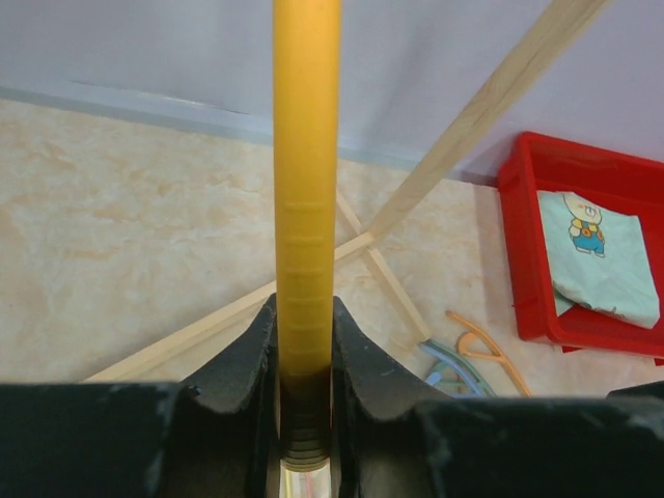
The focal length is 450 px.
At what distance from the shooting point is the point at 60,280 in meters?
0.456

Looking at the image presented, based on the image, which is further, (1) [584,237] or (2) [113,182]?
(1) [584,237]

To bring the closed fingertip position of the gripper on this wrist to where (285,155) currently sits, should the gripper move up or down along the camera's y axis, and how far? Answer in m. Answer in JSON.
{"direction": "up", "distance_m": 0.038}

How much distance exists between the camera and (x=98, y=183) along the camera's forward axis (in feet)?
1.671

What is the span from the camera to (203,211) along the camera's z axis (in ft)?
1.747

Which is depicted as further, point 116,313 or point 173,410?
point 116,313

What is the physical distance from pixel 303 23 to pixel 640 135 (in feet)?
2.302

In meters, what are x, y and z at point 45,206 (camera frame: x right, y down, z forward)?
(-0.322, -0.047, 0.481)

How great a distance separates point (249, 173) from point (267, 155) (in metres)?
0.039

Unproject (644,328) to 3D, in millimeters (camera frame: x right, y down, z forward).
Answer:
(431, 110, 639)

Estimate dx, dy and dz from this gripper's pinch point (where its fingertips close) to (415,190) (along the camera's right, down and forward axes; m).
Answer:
(0.087, -0.075, 0.282)

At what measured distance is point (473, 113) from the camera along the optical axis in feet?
1.119

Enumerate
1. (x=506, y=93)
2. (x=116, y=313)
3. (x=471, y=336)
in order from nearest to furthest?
(x=506, y=93)
(x=116, y=313)
(x=471, y=336)

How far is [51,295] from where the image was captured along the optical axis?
1.469ft

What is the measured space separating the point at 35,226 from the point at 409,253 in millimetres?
442

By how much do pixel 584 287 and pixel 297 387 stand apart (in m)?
0.608

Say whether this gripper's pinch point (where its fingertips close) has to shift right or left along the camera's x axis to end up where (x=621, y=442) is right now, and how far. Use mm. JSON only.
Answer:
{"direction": "right", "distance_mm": 29}

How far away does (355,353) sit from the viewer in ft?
0.314

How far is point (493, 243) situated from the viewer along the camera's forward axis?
2.083ft

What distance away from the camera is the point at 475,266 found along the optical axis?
0.612 meters

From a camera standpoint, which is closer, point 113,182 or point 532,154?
point 113,182

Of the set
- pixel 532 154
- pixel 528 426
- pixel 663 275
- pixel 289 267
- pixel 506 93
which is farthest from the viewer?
pixel 663 275

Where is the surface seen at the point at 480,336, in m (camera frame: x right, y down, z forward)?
(0.184, 0.109, 0.568)

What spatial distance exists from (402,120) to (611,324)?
397mm

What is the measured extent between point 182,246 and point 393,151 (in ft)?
1.072

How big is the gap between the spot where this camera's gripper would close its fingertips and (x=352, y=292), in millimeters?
400

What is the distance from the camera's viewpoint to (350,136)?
2.067 feet
